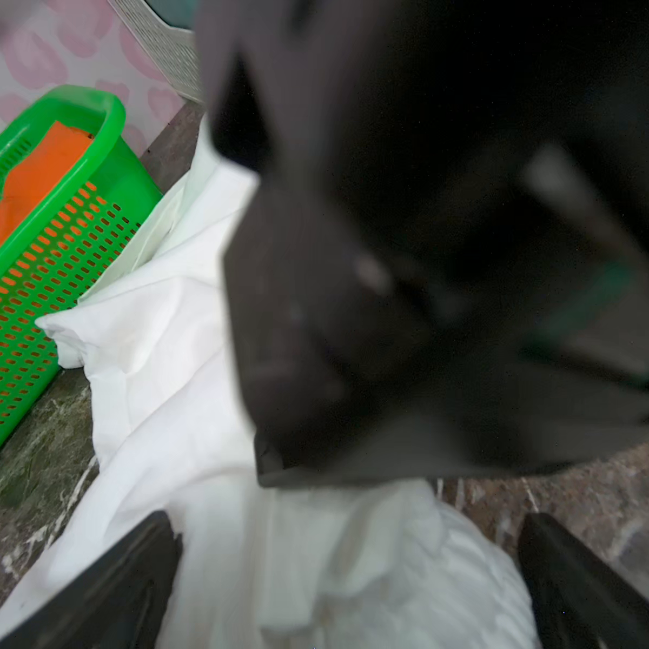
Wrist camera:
Question: What movement along the gripper's own three axes takes its tips to the bright orange cloth at 33,179, in cm? Just the number. Use signs: + is left and up and forward.
Answer: [+26.0, +5.2, +25.4]

